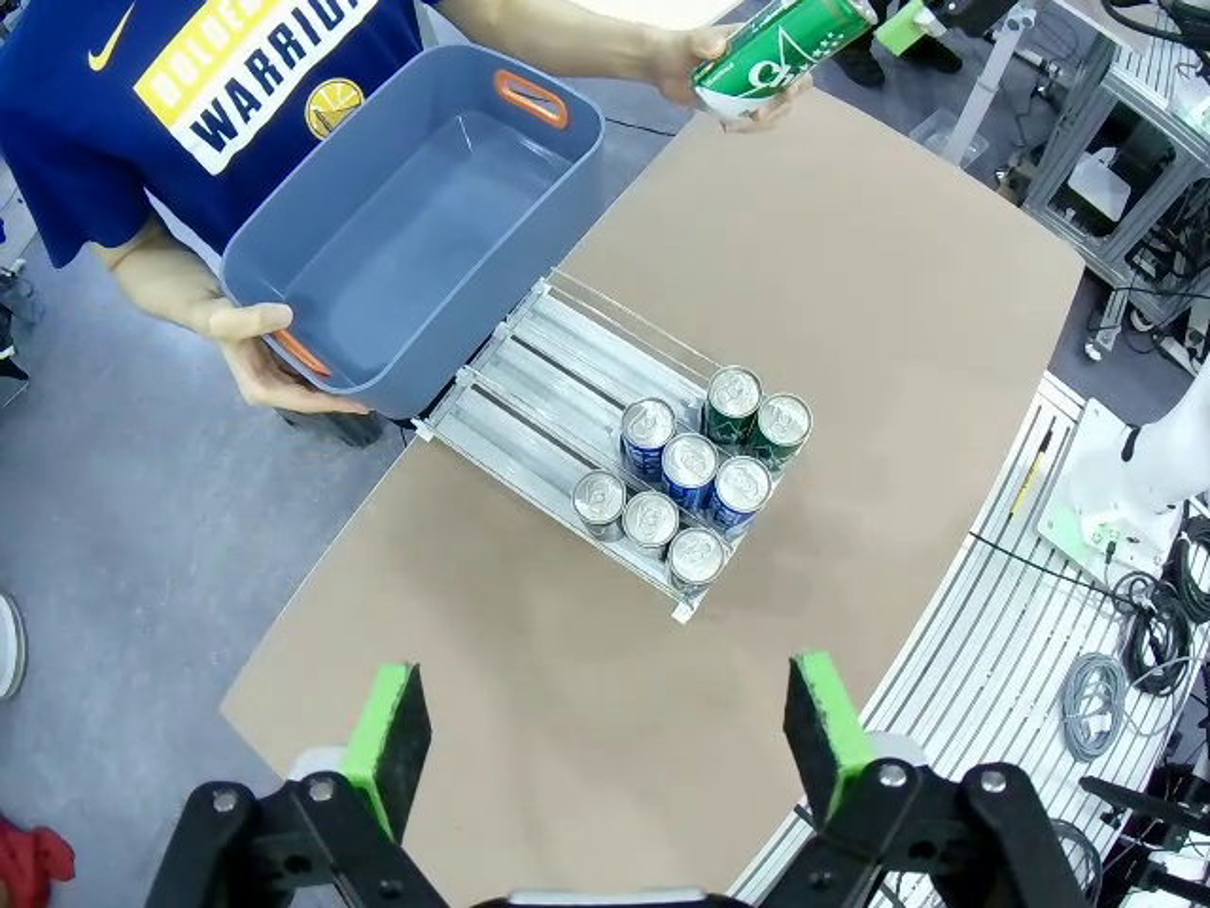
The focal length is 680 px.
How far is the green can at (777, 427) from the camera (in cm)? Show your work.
True size ≈ 4.9 cm
Endpoints: (759, 413), (800, 446)
Apparent size = √((800 − 759)² + (446 − 413)²) = 53 px
Depth = focal length × true size ÷ apparent size = 680 × 4.9 ÷ 53 = 62.9 cm
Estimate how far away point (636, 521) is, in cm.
61.7
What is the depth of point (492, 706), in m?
0.701
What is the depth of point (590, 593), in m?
0.727
